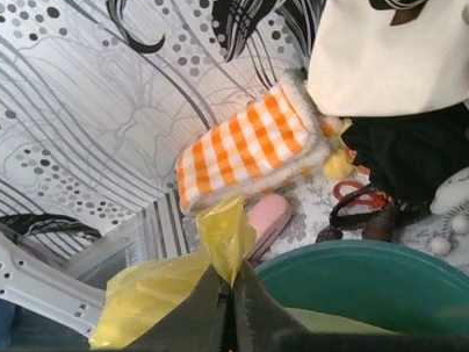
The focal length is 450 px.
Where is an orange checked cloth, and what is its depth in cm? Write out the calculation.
Position in the image: (272, 142)
Endpoints: (177, 178), (316, 114)
Apparent span = √((316 − 177)² + (178 − 114)²) = 153 px
Actual span ≈ 24.6 cm
Depth = focal length × actual span ÷ apparent span = 450 × 24.6 ÷ 153 = 72.4 cm
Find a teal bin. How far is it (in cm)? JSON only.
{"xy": [385, 286], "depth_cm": 31.0}
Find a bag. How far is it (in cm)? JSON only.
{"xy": [375, 65], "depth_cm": 60.7}
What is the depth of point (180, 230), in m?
0.83
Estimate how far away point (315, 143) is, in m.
0.66
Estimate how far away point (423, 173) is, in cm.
56.1
